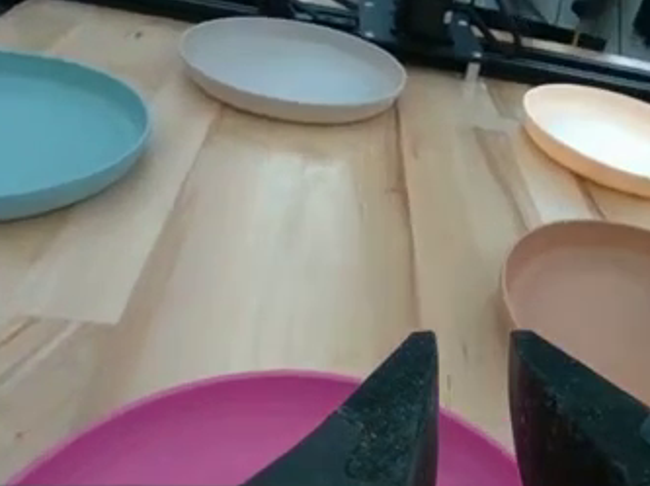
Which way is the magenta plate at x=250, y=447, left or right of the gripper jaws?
left

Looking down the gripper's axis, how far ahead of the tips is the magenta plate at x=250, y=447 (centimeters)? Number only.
10.2

